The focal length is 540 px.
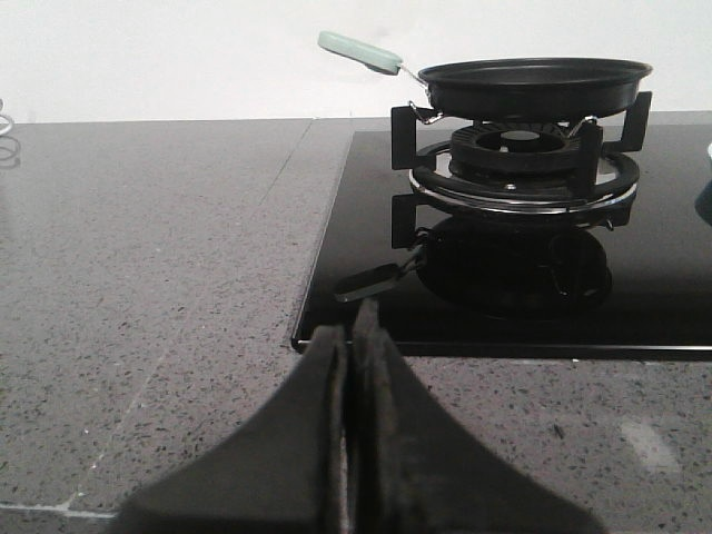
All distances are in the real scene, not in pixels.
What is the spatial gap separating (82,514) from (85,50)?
2.170ft

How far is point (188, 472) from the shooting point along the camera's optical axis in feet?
0.203

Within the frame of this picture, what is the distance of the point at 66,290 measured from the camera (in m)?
0.316

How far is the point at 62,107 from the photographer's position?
2.380 feet

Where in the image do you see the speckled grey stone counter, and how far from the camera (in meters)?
(144, 279), 0.325 meters

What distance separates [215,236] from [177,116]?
0.407 meters

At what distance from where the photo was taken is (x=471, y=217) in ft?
1.242

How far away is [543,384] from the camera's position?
0.746 ft

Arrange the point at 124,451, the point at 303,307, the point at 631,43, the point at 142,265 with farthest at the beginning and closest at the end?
1. the point at 631,43
2. the point at 142,265
3. the point at 303,307
4. the point at 124,451

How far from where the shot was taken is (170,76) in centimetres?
70.3

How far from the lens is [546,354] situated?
243mm

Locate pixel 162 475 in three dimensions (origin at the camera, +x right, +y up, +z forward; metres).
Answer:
(-0.073, -0.088, 0.208)

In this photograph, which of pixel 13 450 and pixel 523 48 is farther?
pixel 523 48

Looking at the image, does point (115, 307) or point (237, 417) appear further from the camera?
point (115, 307)

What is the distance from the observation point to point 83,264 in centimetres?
34.7

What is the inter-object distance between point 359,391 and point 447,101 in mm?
322

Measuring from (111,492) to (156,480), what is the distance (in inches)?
0.88

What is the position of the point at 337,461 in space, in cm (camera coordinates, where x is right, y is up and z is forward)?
(-0.3, -3.1, 7.9)
